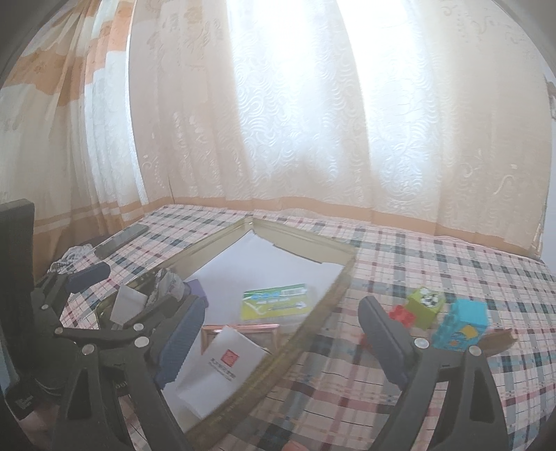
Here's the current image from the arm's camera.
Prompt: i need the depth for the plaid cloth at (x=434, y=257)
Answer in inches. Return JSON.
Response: {"result_in": 12.1}

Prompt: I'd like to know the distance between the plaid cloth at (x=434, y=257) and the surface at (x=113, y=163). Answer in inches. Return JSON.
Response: {"result_in": 39.9}

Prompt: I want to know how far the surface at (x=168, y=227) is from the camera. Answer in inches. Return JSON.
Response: {"result_in": 19.2}

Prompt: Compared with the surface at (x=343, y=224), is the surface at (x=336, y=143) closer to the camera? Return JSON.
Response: {"result": true}

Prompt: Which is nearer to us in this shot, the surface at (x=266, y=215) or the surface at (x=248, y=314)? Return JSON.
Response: {"result": "surface at (x=248, y=314)"}

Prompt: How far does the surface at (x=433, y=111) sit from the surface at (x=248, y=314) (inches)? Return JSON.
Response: {"result_in": 16.5}

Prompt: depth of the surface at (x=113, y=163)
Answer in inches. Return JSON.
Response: {"result_in": 23.5}

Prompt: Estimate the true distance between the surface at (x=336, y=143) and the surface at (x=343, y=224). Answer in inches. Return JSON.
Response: {"result_in": 6.5}

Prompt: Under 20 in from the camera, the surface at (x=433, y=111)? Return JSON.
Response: {"result": true}

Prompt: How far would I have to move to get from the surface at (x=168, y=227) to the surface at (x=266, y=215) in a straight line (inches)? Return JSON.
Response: {"result_in": 9.9}

